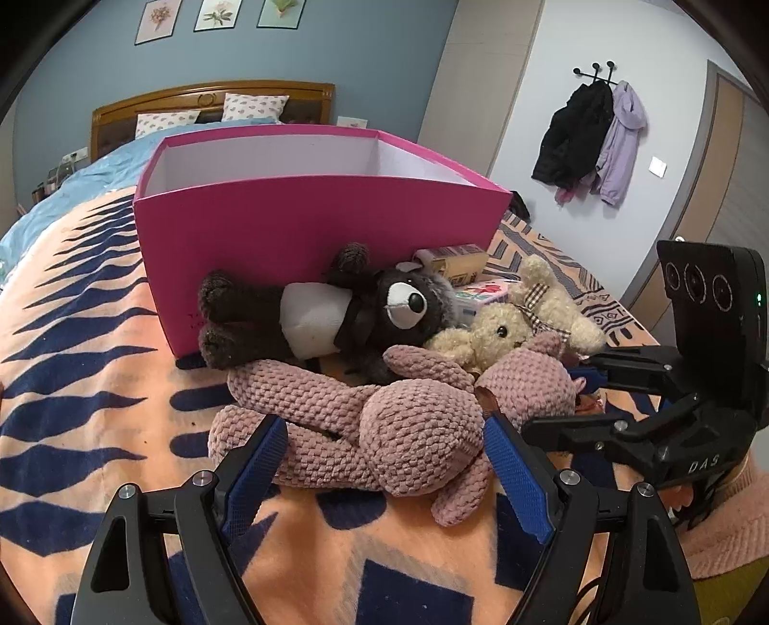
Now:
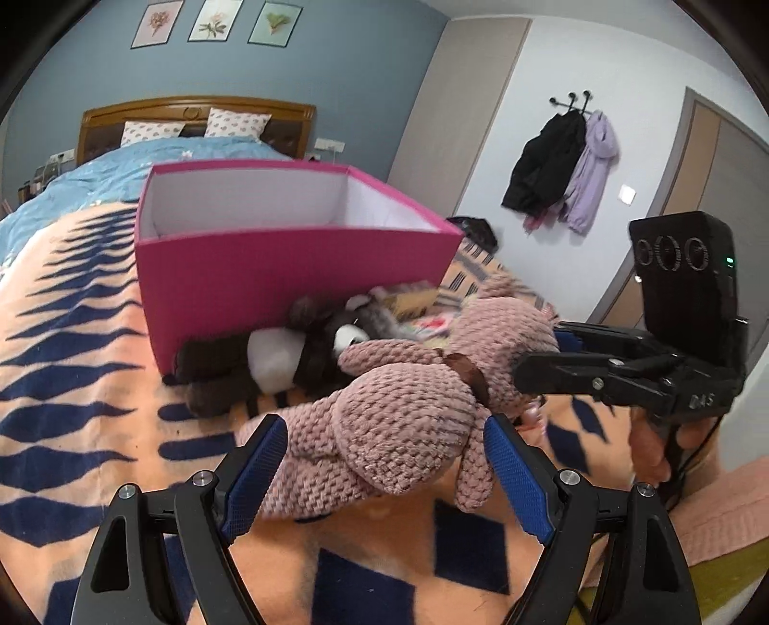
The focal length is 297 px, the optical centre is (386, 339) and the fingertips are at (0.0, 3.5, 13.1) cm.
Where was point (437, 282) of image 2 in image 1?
[485, 247]
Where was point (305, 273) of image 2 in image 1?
[343, 226]
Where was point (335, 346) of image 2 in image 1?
[388, 303]
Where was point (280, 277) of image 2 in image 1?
[314, 229]
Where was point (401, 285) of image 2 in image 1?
[449, 248]
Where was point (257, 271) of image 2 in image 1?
[286, 223]
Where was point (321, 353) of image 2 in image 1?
[371, 310]
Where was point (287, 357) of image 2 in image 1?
[328, 316]
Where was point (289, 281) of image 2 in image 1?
[325, 234]
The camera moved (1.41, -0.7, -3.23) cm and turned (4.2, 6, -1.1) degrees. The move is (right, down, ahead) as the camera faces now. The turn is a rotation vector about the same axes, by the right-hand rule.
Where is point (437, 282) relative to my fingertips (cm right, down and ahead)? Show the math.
In image 1: (485, 247)
Lens distortion: too large to triangulate
Depth by eye: about 31.5 cm
Right of the camera: about 5.5 cm
Down from the camera: about -6.2 cm
Offset = (right, down, depth) - fingertips = (5.5, -6.2, 31.5) - (0.0, 3.5, 13.1) = (5.5, -9.7, 18.4) cm
Is that point where the fingertips would close? no
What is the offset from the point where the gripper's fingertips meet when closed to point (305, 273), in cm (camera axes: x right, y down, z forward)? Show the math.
In image 1: (343, 226)
Lens distortion: too large to triangulate
Depth by eye: about 20.3 cm
Right of the camera: about -5.8 cm
Down from the camera: about -4.7 cm
Offset = (right, down, depth) - fingertips = (-5.8, -4.7, 20.3) - (0.0, 3.5, 13.1) = (-5.8, -8.2, 7.2) cm
Is that point where the fingertips would close? no
